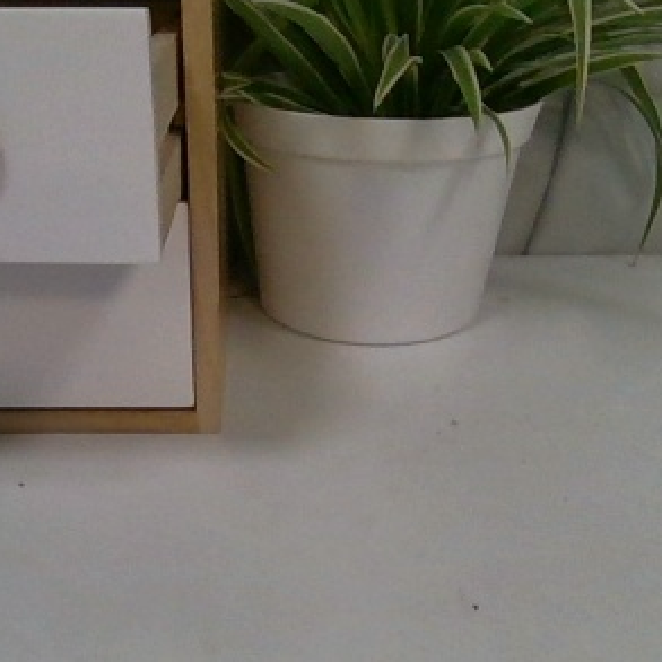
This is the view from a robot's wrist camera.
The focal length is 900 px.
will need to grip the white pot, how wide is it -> 14.1 cm.
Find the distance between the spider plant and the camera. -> 46.1 cm.
